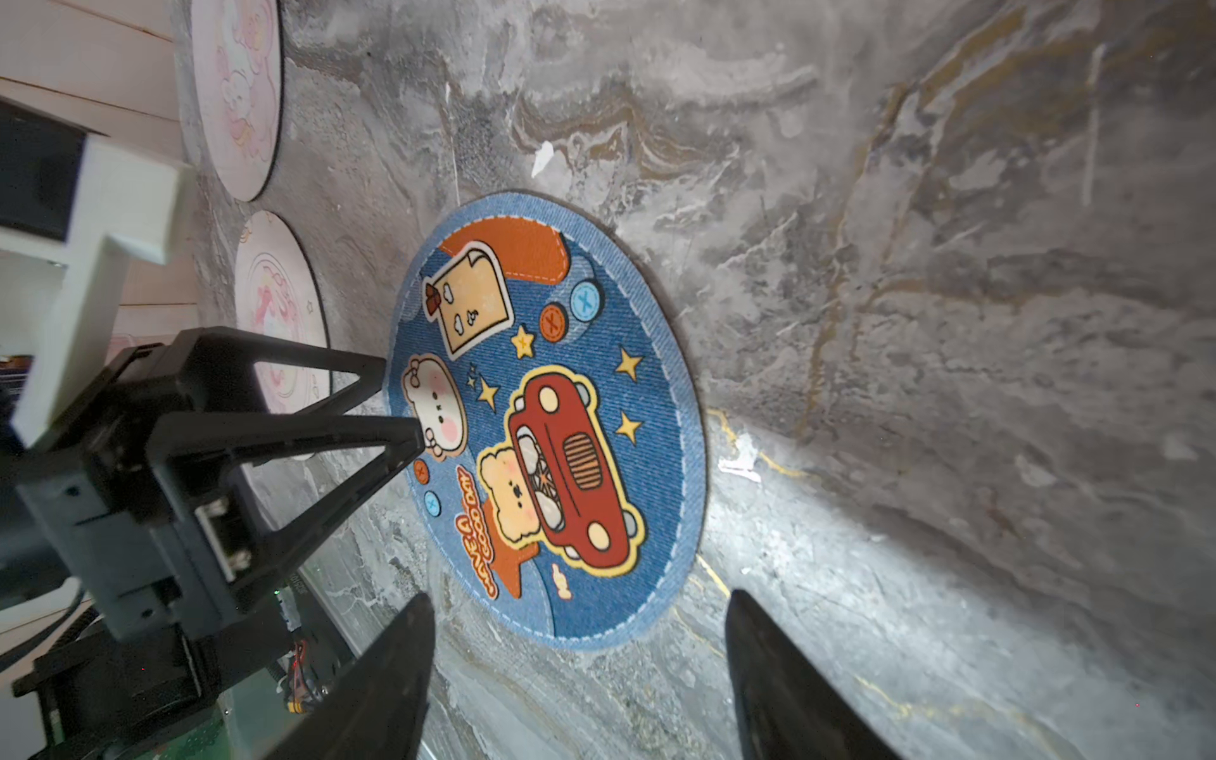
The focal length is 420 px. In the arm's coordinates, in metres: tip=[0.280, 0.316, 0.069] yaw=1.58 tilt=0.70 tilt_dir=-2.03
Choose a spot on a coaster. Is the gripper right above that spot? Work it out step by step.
Coaster: at (538, 370)
Spot straight below the gripper: (694, 516)
Gap right in the picture ≈ -0.065 m
Gap up in the picture ≈ 0.039 m
Picture right, in the arm's axes = (cos(yaw), sin(yaw)) = (cos(1.58), sin(1.58)) = (-0.009, 1.000)
Picture up, in the arm's axes = (-sin(yaw), cos(yaw)) = (-1.000, -0.009)
Move = gap right · picture right + gap up · picture up = -0.065 · (-0.009, 1.000) + 0.039 · (-1.000, -0.009) = (-0.038, -0.065) m
Target = tip + move = (0.280, 0.316) + (-0.038, -0.065) = (0.242, 0.251) m
Distance to move = √((-0.038)² + (-0.065)²) = 0.075 m
Lined up (within 0.02 m)? 0.075 ≥ 0.02, so no
